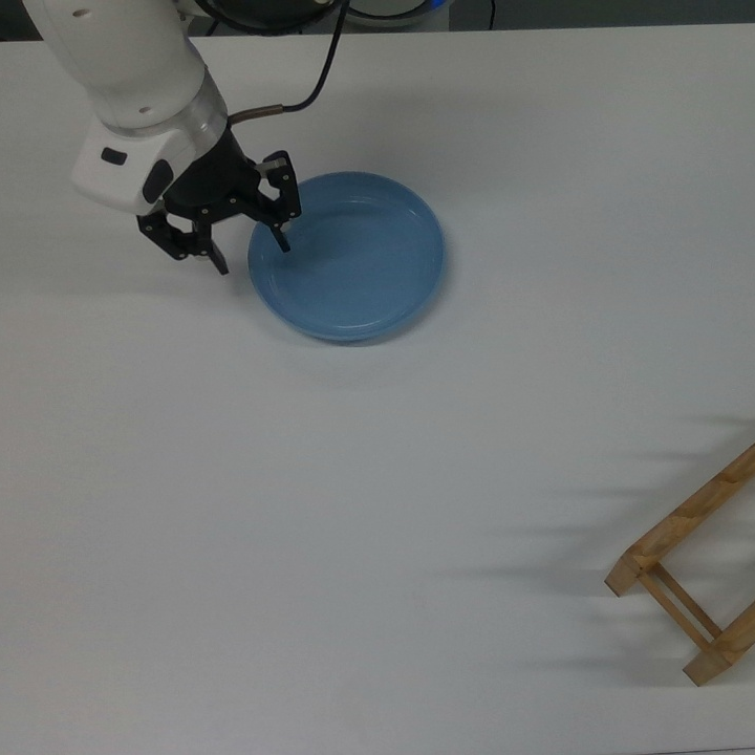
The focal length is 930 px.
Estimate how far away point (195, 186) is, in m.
0.744
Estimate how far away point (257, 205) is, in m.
0.832
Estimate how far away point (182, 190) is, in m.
0.748
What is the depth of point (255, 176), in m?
0.795
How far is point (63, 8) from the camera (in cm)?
58.0
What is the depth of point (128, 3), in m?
0.594
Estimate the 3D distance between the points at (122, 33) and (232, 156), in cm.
16.0
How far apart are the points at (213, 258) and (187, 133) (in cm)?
19.0
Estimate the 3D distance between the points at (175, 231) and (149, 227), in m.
0.047
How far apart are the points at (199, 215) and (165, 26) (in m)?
0.199
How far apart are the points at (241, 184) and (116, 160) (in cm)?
12.9
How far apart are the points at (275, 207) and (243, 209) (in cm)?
4.2
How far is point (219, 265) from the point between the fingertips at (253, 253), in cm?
3.5
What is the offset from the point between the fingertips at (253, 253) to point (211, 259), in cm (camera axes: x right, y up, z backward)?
-3.4, -0.9, 2.3
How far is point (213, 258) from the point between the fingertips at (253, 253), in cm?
4.3
